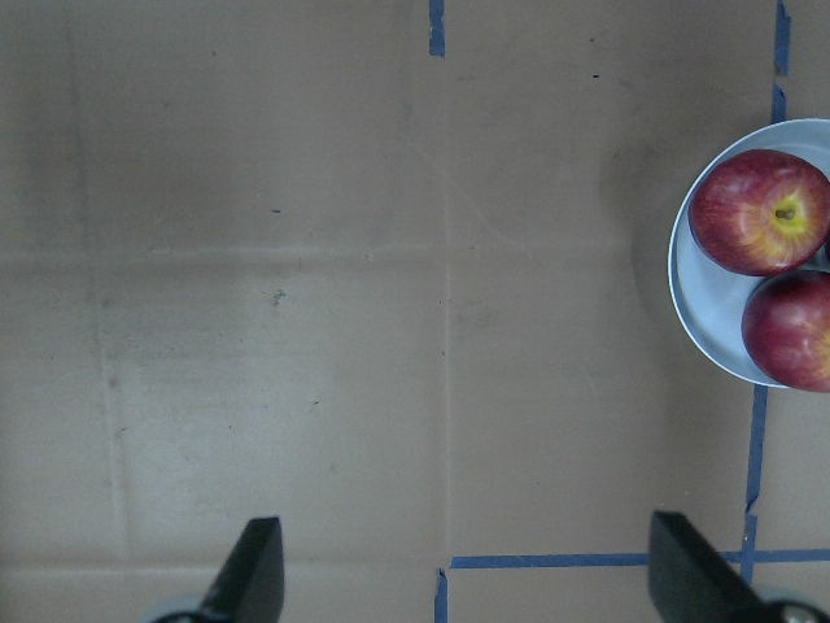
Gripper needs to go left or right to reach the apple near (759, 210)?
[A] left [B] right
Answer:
B
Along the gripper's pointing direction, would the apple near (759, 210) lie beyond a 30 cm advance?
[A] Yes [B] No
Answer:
B
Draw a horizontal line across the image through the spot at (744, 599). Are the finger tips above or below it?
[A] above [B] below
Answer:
A
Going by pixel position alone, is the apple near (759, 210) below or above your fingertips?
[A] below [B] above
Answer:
B
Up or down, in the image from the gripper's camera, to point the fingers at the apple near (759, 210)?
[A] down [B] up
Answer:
B
